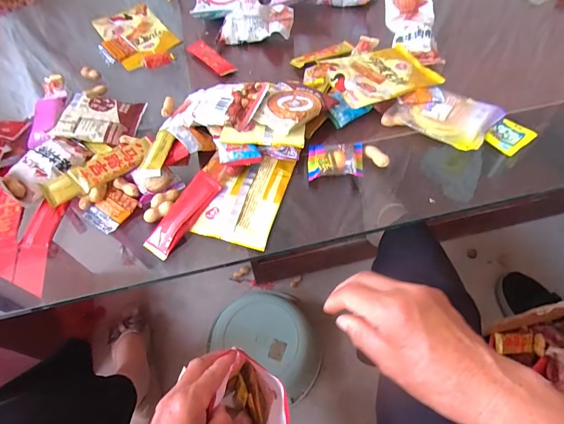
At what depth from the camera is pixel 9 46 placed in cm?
83.4

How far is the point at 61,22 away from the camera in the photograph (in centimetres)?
78.7

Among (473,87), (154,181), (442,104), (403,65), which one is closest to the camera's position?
(154,181)

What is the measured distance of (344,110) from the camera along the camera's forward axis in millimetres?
459

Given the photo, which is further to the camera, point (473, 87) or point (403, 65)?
point (473, 87)

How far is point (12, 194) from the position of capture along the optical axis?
0.390m

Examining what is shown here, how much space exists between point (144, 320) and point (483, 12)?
1.292 meters

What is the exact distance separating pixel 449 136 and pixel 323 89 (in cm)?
17.9

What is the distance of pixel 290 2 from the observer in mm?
589

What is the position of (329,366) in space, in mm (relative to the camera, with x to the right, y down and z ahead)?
(100, 321, 721)

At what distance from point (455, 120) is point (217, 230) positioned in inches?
12.54

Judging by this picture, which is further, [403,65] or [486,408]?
[403,65]

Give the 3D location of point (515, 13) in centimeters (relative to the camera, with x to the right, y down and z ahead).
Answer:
(71.7, -61.1, 106.2)

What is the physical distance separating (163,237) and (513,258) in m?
0.837

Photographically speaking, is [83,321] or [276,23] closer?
[276,23]

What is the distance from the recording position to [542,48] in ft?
3.666

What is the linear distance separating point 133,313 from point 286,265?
359 mm

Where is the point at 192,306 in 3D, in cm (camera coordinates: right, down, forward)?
(-21.2, 22.3, 81.3)

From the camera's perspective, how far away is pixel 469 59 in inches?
45.51

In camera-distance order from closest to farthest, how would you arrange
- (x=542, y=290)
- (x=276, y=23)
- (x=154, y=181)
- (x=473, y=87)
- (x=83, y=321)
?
(x=154, y=181)
(x=276, y=23)
(x=542, y=290)
(x=83, y=321)
(x=473, y=87)

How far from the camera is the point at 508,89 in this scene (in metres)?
1.216

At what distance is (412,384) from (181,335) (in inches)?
25.88

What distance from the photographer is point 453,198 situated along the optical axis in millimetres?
795
